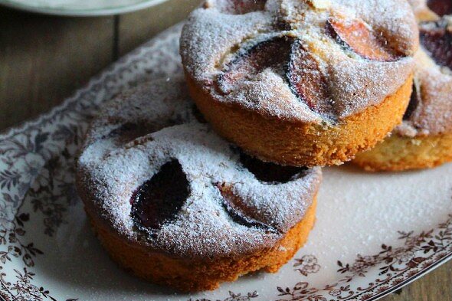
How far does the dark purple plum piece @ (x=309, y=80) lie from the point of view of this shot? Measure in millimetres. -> 488 millimetres.
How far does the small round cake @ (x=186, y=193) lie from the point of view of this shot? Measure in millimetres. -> 484 millimetres.
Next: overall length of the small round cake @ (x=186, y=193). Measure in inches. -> 3.4 inches.
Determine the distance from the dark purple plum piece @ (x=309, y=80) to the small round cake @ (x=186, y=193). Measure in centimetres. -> 6.0 centimetres.
